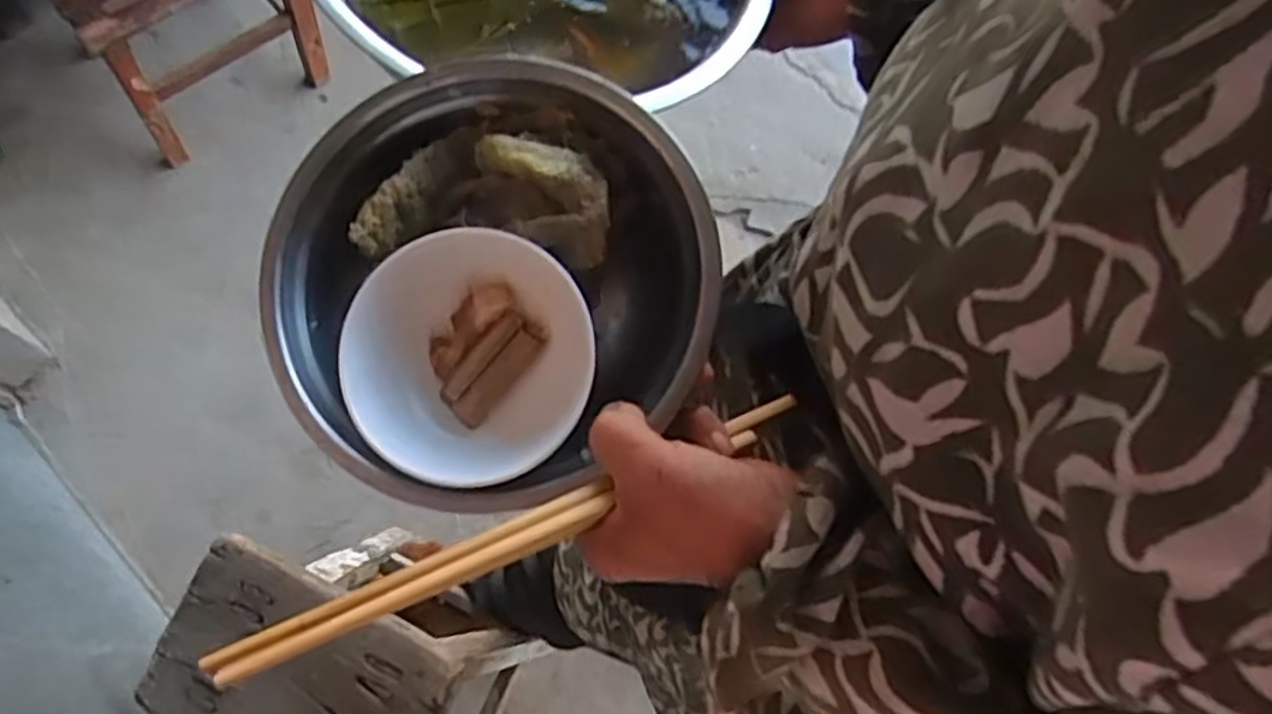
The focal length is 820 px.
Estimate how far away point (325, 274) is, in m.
0.36
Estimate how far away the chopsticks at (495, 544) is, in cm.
32.3
